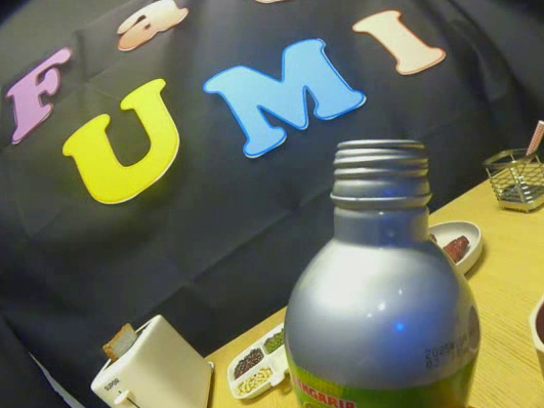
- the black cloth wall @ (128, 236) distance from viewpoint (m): 0.744
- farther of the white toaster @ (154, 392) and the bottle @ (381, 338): white toaster
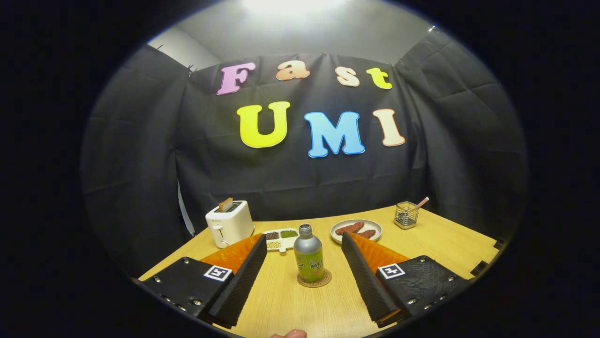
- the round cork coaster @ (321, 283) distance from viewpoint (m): 0.277
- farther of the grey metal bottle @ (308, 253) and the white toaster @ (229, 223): white toaster
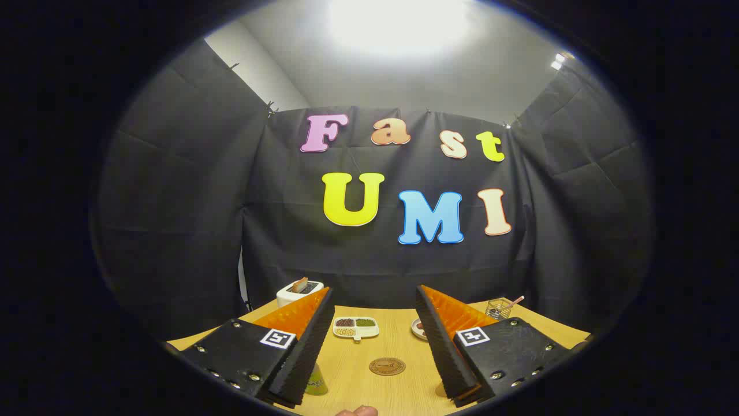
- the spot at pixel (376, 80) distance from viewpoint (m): 1.637
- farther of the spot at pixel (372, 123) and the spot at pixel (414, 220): spot at pixel (372, 123)
